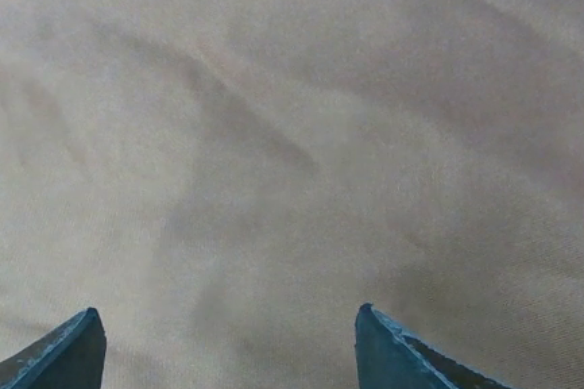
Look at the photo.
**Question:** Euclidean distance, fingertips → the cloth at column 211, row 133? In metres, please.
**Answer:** 0.063

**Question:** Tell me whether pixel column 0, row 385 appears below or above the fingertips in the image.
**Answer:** below

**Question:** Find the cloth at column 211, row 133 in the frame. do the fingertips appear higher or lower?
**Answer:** lower

